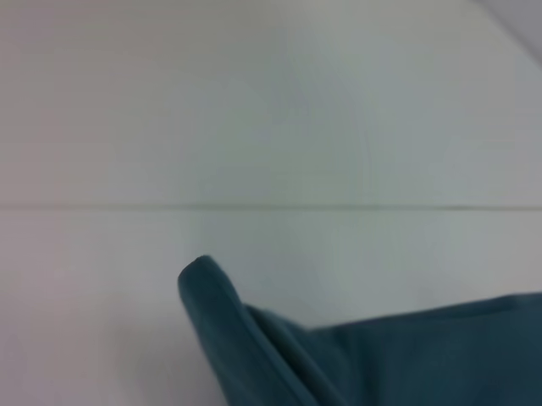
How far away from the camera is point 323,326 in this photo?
344 mm

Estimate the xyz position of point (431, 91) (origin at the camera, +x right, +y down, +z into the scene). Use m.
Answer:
(0.208, -0.144, 0.652)

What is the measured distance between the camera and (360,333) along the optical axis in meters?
0.347

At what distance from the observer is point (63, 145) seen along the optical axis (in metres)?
0.372

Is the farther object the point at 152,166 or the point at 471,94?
the point at 471,94

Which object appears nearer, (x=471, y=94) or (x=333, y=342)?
(x=333, y=342)

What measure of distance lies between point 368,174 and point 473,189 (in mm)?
127

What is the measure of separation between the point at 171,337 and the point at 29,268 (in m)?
0.091

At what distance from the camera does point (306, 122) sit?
1.652 ft

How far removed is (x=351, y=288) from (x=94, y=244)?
18.1 centimetres

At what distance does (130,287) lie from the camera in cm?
31.5

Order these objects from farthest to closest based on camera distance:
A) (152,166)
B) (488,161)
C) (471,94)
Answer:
1. (471,94)
2. (488,161)
3. (152,166)

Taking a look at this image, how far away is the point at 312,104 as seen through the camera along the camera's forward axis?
1.739 ft

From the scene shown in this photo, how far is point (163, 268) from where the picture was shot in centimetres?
33.1

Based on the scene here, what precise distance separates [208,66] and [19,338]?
0.323m

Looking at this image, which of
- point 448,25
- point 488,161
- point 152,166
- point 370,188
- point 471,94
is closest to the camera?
point 152,166

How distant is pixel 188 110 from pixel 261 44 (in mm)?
172

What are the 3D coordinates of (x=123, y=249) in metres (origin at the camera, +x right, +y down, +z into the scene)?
(-0.091, 0.027, 0.331)

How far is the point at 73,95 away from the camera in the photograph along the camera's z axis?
410mm

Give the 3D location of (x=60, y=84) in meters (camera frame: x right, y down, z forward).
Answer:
(-0.162, -0.097, 0.413)

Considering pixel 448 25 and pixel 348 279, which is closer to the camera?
pixel 348 279

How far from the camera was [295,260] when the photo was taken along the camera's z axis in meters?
0.377

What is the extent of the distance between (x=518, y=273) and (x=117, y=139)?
1.188ft
